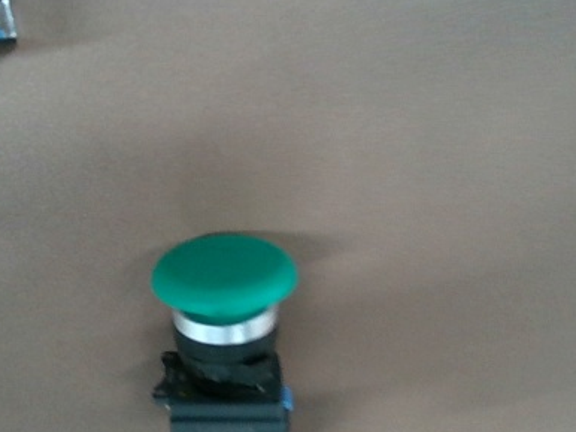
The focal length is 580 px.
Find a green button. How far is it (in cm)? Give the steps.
Pixel: (221, 278)
Opposite edges: (152, 278), (297, 278)
Size in pixels = 297 - 152 = 145 px
Actual size ≈ 3.8 cm
Depth = focal length · actual size / size in pixels = 580 · 3.8 / 145 = 15.2 cm
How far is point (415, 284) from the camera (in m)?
0.175
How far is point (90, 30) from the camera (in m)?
0.151
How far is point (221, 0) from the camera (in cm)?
14.8
